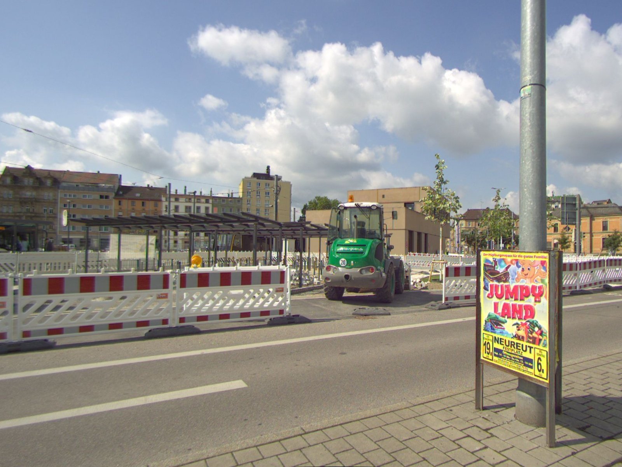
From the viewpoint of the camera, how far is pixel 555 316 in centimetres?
763

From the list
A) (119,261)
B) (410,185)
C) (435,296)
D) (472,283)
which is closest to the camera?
(472,283)

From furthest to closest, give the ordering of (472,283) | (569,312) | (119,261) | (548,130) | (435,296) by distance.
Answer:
(119,261) → (435,296) → (569,312) → (472,283) → (548,130)

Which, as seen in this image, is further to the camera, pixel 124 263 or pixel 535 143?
pixel 124 263

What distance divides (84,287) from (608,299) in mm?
12522

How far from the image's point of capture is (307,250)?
29.9m

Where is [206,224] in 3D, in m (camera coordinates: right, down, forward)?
(-4.21, -0.36, 15.86)

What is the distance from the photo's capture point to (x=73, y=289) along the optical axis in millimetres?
6289

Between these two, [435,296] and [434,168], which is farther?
[434,168]

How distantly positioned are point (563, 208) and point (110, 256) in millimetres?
34435

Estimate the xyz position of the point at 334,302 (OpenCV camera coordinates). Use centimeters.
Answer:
(63, 172, 991)

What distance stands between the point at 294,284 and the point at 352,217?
5983 millimetres

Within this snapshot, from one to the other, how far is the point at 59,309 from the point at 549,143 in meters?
9.66

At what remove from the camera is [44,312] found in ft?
28.0

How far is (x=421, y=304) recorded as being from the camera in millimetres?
9736

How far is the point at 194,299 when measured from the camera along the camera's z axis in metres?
10.3

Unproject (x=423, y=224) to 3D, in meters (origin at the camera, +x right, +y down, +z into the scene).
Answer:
(10.99, -0.83, 36.48)

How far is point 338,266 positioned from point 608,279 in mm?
12589

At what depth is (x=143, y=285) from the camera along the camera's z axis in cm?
673

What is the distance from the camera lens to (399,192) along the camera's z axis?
129 ft

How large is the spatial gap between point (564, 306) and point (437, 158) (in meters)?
10.6

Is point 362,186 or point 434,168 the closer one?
point 434,168

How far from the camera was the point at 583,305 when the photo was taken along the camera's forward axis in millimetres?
9062
